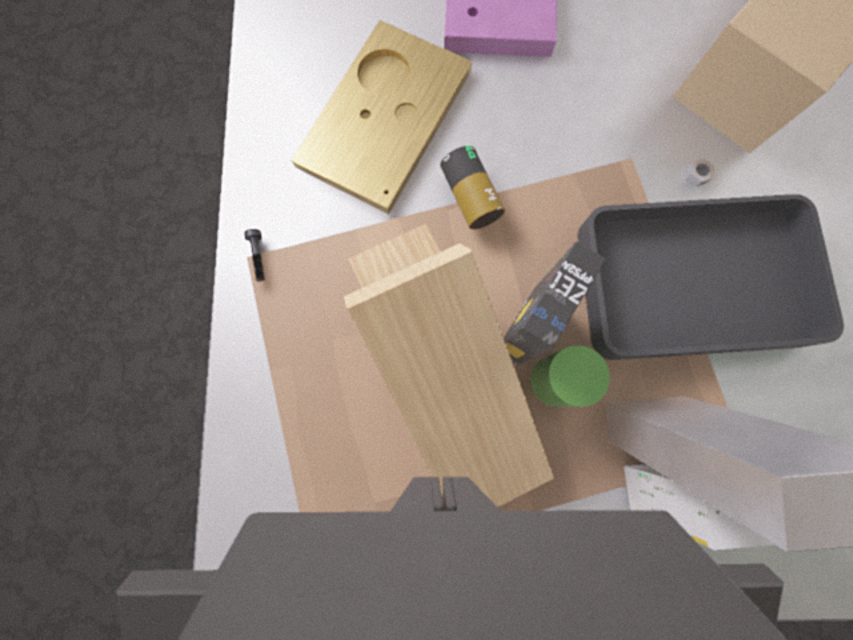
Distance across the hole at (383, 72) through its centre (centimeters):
5
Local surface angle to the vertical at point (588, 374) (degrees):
90
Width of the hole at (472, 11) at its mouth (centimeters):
1
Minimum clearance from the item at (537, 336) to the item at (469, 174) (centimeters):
7
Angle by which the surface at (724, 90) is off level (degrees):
90
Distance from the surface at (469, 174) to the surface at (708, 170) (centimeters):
21
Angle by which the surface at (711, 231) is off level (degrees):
0
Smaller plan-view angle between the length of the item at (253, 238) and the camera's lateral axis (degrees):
77
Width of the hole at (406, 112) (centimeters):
2
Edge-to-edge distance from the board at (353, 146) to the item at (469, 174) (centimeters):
2
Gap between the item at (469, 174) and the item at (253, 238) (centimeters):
16
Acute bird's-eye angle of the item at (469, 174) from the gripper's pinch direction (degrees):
67
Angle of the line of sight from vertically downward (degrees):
11
